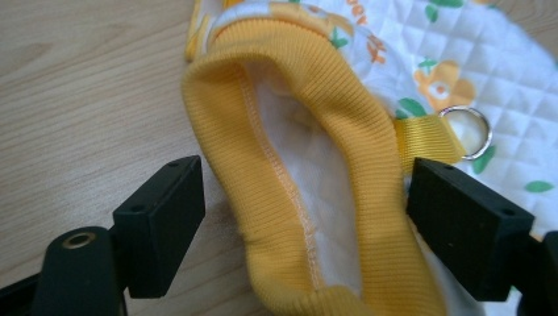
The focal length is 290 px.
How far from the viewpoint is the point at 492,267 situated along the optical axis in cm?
6.3

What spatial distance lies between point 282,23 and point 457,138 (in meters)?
0.09

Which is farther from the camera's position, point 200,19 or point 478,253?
point 200,19

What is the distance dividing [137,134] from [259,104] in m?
0.06

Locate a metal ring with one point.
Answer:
(465, 132)

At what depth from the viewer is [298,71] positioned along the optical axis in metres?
0.09

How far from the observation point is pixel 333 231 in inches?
3.95

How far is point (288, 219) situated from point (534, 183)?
0.322 ft

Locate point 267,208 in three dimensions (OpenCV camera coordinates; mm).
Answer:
(-4, 17, 95)

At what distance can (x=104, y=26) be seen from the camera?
0.465 ft

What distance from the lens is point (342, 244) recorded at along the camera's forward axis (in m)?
0.10

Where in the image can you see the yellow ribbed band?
[309,171]

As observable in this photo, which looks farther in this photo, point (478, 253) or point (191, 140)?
point (191, 140)

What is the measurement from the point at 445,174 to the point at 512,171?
6.3 centimetres

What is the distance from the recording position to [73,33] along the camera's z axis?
0.453ft

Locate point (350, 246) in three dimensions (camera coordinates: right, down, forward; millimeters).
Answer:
(25, 31, 99)

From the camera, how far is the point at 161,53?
140mm

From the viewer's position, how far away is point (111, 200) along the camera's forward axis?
0.11 metres

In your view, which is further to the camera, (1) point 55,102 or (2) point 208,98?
(1) point 55,102
